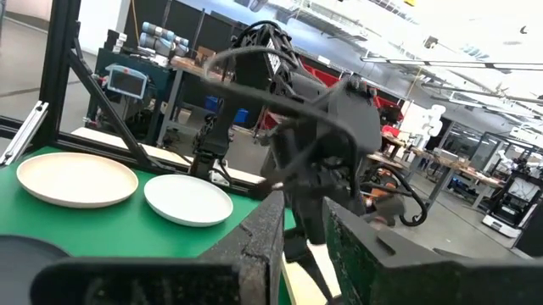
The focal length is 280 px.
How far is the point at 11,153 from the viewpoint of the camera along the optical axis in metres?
0.526

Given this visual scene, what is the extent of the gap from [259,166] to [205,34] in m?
1.741

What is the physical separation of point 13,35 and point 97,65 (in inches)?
123.91

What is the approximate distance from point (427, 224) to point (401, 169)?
967 mm

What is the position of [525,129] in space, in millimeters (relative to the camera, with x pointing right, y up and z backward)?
(4480, 430, -4828)

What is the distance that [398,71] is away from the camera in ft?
16.696

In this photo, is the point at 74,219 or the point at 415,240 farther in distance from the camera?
the point at 415,240

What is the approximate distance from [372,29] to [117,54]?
3.805m

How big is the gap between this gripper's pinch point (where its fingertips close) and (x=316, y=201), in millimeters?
178

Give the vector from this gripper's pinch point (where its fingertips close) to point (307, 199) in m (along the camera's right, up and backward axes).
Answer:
(0.025, -0.029, -0.175)

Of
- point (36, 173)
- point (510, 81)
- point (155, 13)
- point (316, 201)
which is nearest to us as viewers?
point (316, 201)

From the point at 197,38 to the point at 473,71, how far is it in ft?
14.821

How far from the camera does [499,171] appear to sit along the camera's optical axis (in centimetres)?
489.7

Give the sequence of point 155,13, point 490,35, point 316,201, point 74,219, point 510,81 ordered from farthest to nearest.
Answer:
point 510,81
point 490,35
point 155,13
point 74,219
point 316,201

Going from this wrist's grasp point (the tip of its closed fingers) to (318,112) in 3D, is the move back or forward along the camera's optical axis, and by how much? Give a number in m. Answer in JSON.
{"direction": "forward", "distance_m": 0.144}

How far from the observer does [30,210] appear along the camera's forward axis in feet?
1.391

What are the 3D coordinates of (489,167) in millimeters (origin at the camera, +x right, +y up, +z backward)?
(3970, -254, -4977)

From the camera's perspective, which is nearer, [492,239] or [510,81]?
[492,239]

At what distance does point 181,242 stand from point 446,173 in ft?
12.703

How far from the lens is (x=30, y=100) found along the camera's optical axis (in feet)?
8.764

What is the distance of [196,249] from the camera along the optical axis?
483 millimetres

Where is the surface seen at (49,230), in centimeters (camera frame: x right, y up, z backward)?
(-32.8, -11.4, -40.1)

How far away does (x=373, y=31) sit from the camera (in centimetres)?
442.5

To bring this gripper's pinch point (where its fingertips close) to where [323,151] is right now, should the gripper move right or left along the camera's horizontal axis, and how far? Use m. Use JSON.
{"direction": "right", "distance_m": 0.039}

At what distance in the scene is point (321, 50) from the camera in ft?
16.096

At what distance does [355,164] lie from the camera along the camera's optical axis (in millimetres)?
262

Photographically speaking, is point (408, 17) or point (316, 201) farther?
point (408, 17)
